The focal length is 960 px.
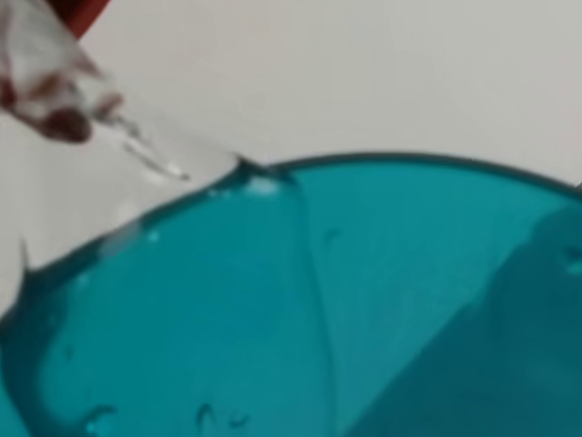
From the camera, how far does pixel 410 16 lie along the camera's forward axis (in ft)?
1.022

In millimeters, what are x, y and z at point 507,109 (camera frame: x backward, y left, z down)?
(-385, -87, -44)

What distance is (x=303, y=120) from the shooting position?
30.5cm

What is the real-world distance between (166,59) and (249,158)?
0.173 feet

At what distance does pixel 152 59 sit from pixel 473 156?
0.571 feet

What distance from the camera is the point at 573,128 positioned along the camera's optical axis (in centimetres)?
43.1

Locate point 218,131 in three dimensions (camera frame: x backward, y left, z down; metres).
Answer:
(-0.283, 0.021, -0.025)

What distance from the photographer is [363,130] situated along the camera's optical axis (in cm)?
32.8

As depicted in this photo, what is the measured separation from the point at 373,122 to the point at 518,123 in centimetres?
9.5

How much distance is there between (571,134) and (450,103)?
0.106 metres

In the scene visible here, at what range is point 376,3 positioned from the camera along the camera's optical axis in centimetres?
29.7

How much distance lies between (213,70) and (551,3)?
6.27 inches

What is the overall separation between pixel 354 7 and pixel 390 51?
28 millimetres

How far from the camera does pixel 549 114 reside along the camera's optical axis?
1.343 feet

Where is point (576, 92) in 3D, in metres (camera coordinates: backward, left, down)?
(-0.415, -0.125, -0.056)

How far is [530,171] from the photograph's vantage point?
42.4cm

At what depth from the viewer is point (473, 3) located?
33.0cm

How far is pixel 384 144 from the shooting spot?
0.340 metres
